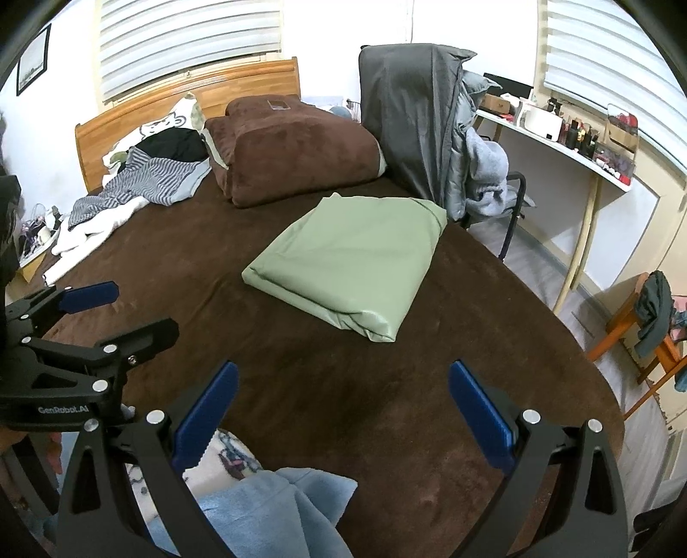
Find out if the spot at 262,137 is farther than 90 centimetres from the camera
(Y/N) N
